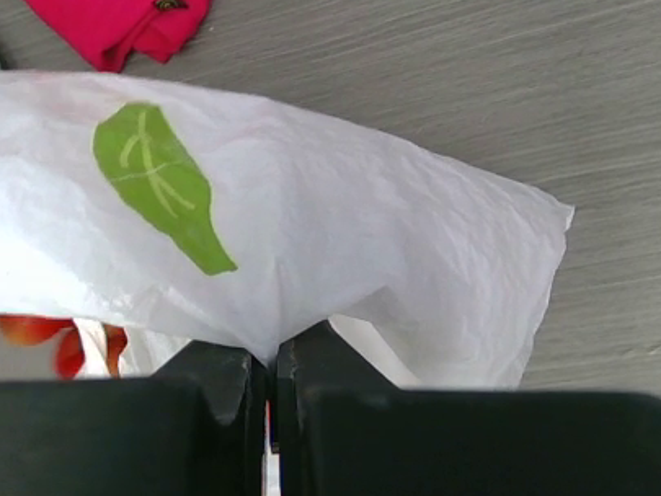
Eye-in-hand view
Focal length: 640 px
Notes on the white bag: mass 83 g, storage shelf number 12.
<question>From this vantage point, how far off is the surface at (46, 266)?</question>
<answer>3.7 inches</answer>
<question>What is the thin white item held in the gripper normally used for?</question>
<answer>It looks like a plastic bag, which is normally used for carrying or holding things.</answer>
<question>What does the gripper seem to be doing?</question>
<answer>Gripping a white plastic bag</answer>
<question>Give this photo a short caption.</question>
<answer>Black gripper pinching a white bag with a green leaf design</answer>
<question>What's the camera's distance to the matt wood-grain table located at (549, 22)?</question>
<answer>15.0 inches</answer>
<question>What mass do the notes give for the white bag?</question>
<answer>The notes give its mass as 83 g.</answer>
